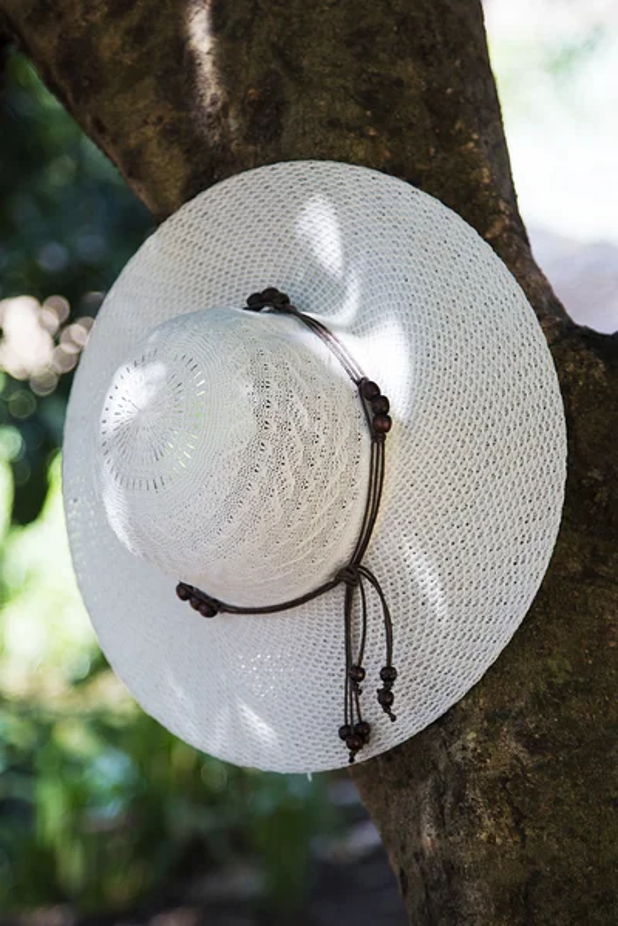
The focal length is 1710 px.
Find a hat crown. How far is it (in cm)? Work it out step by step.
Location: (234, 457)
Edges: (181, 315), (289, 599)
Size in the image = sqrt((289 - 181)^2 + (599 - 315)^2) = 304 px
Real size ≈ 18.8 cm
Depth = focal length * real size / size in the image = 1710 * 18.8 / 304 = 105.8 cm
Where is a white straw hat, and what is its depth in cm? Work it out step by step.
Location: (305, 466)
Edges: (272, 767), (351, 165)
Size in the image = sqrt((351 - 272)^2 + (767 - 165)^2) = 607 px
Real size ≈ 39.8 cm
Depth = focal length * real size / size in the image = 1710 * 39.8 / 607 = 112.1 cm
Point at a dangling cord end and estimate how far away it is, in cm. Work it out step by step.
Location: (354, 673)
Edges: (351, 568), (354, 761)
Size in the image = sqrt((354 - 351)^2 + (761 - 568)^2) = 193 px
Real size ≈ 12.9 cm
Depth = focal length * real size / size in the image = 1710 * 12.9 / 193 = 114.3 cm
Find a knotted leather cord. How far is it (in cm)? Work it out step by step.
Location: (366, 528)
Edges: (315, 320), (353, 760)
Size in the image = sqrt((353 - 315)^2 + (760 - 320)^2) = 442 px
Real size ≈ 29.0 cm
Depth = focal length * real size / size in the image = 1710 * 29.0 / 442 = 112.2 cm
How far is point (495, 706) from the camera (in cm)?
111.8
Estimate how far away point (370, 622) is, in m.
1.138
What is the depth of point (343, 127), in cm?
126.5
